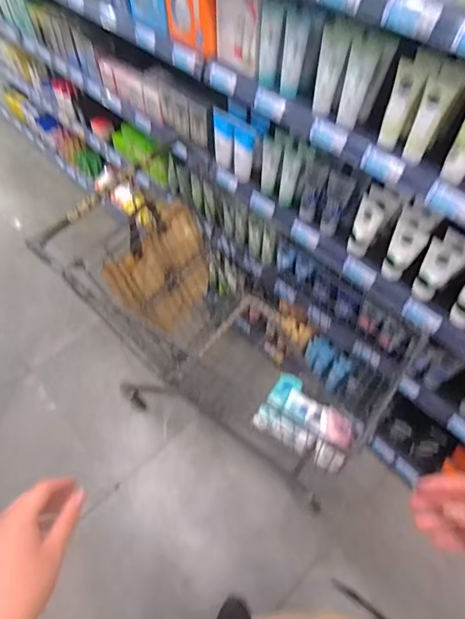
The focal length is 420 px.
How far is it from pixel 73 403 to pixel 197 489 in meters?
0.594

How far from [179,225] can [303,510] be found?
3.169 ft

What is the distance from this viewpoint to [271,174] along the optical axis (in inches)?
43.86

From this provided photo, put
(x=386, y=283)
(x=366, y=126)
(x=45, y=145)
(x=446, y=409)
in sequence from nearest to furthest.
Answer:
(x=366, y=126)
(x=386, y=283)
(x=446, y=409)
(x=45, y=145)

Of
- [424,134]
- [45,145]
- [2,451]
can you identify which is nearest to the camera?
[424,134]

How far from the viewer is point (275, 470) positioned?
4.646ft

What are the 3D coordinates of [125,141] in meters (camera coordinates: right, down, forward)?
(-0.421, -0.661, 1.600)

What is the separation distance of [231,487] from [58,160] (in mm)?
1849

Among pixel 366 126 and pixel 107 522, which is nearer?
pixel 366 126

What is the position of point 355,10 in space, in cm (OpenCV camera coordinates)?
(19.3, -47.0, 64.8)

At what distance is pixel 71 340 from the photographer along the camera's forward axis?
5.635 ft

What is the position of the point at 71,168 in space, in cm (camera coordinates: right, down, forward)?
(-83.1, -72.4, 208.8)

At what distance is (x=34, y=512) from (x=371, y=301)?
0.929m

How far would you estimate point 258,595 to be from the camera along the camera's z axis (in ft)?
4.207

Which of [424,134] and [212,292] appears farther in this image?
[212,292]

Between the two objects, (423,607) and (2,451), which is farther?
(2,451)

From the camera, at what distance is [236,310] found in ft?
4.538

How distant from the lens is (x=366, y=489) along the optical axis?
1.382m

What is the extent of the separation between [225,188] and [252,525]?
108.2 centimetres

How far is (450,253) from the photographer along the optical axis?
875mm

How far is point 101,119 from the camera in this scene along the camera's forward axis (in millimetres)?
1696

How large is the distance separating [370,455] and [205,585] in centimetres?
65.7

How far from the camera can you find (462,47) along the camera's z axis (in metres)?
0.583
